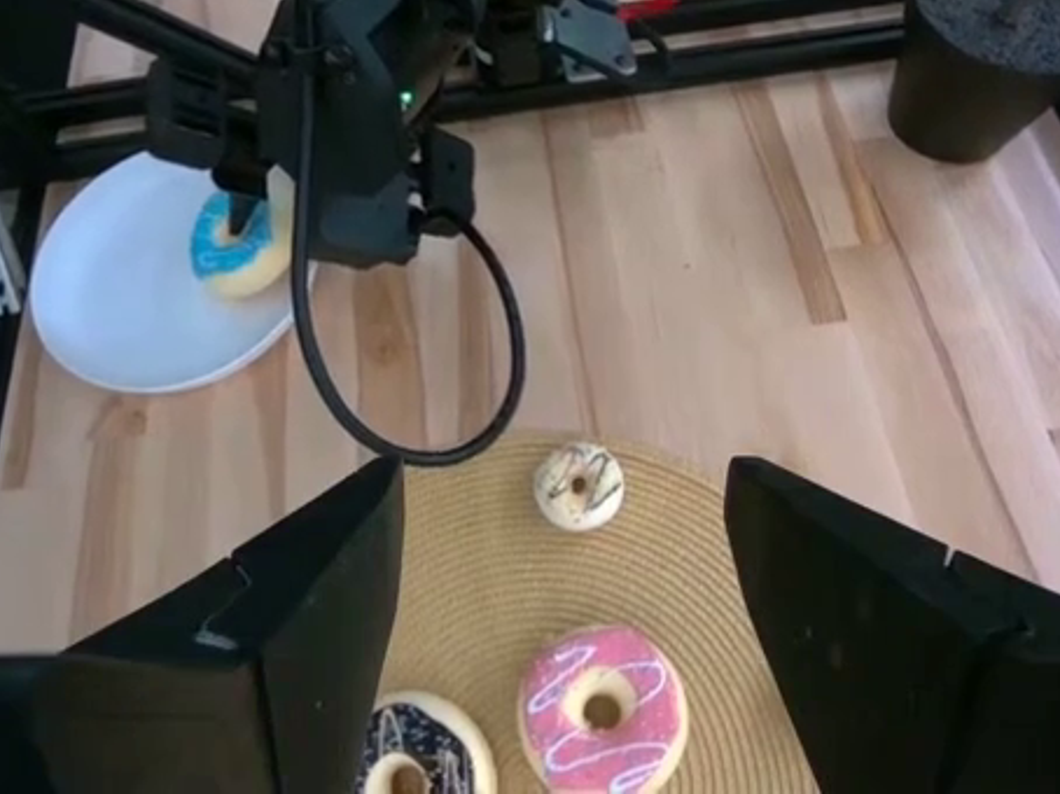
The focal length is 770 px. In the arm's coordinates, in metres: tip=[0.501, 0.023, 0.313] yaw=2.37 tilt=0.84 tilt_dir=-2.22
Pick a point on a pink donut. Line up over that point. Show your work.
Pink donut: at (601, 706)
Going straight down, the gripper lands at: (615, 680)
Offset right in the picture: about -0.008 m
Offset up in the picture: about -0.010 m
Picture right, in the arm's axes = (cos(yaw), sin(yaw)) = (cos(2.37), sin(2.37)) = (-0.717, 0.697)
Picture up, in the arm's axes = (-sin(yaw), cos(yaw)) = (-0.697, -0.717)
Move = offset right * picture right + offset up * picture up = -0.008 * (-0.717, 0.697) + (-0.010) * (-0.697, -0.717) = (0.013, 0.002) m
New position = tip + move = (0.501, 0.023) + (0.013, 0.002) = (0.514, 0.025) m
Distance to move = sqrt(0.013^2 + 0.002^2) = 0.013 m
Lined up before the move (within 0.02 m)? 0.013 < 0.02, so yes
